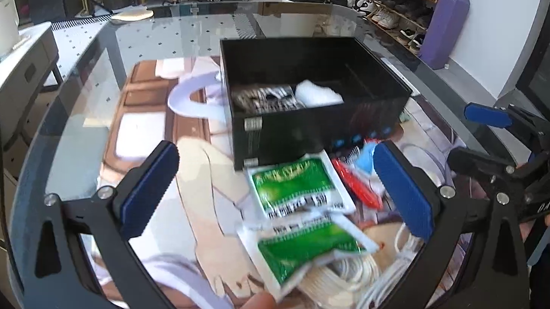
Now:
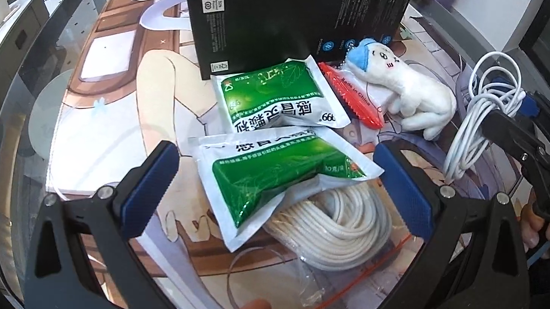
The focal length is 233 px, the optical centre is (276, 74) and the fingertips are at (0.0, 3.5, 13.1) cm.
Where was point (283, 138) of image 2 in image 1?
[307, 222]
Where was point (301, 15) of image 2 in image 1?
[321, 126]
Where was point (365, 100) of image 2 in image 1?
[368, 188]
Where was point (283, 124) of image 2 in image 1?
[305, 210]
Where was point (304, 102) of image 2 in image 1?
[321, 194]
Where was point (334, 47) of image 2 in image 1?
[344, 143]
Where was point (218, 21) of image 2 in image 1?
[255, 134]
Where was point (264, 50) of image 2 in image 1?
[287, 149]
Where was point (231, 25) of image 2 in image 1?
[265, 135]
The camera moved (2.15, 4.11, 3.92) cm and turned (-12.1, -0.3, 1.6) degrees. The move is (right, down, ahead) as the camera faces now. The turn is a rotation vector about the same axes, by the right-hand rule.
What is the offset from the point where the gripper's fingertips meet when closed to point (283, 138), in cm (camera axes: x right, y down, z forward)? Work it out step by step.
Match in image 1: (307, 222)
Lens distortion: too large to triangulate
Depth by eye ≈ 12.2 cm
Right of the camera = (x - centre x) * depth / focal length = (283 - 276) * 12.2 / 233 = 0.4 cm
Down from the camera = (y - centre y) * depth / focal length = (138 - 74) * 12.2 / 233 = 3.4 cm
Offset = (right, down, depth) - fingertips = (0.4, 3.4, 12.2) - (0.0, 3.5, 13.1) = (0.4, -0.1, -0.9) cm
Is that point where the fingertips would close? yes
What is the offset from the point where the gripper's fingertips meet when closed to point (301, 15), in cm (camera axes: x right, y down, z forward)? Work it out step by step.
Match in image 1: (321, 126)
Lens distortion: small
Corrected for the turn = (321, 126) rotated by (12.1, 0.3, -1.6) degrees = (322, 75)
Shift in y = 75 - 15 = 60 px
Pixels from centre = 75 - 74 = 1 px
Depth = (focal length * move down - pixels from centre * move ahead) / shift = (233 * 4.11 - 1 * 3.92) / 60 = (957.63 - 3.92) / 60 = 953.71 / 60 = 15.9 cm
Right of the camera = (x - centre x) * depth / focal length = (301 - 276) * 15.9 / 233 = 1.7 cm
Down from the camera = (y - centre y) * depth / focal length = (15 - 74) * 15.9 / 233 = -4.0 cm
Offset = (right, down, depth) - fingertips = (1.7, -4.0, 15.9) - (0.0, 3.5, 13.1) = (1.7, -7.5, 2.8) cm
Is that point where the fingertips would close? no
